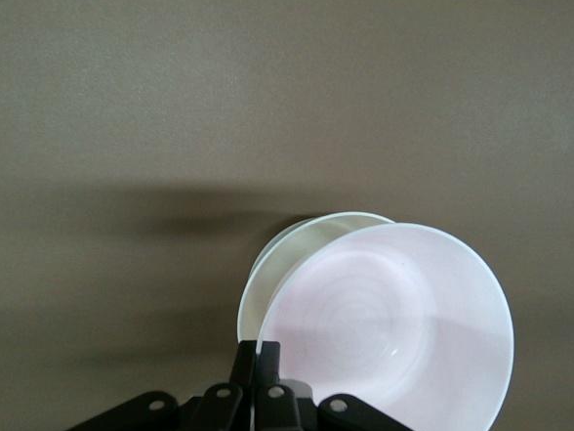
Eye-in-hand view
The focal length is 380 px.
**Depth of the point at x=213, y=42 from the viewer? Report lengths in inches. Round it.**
Maybe 8 in.

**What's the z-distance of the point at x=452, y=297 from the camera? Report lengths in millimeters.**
183 mm or so.

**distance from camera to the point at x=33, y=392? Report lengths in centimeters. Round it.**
Around 21 cm.

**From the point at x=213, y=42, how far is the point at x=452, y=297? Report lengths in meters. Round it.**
It comes to 0.18 m.

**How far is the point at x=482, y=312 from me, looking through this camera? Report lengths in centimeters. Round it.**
17 cm or so.

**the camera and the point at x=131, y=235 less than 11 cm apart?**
No.

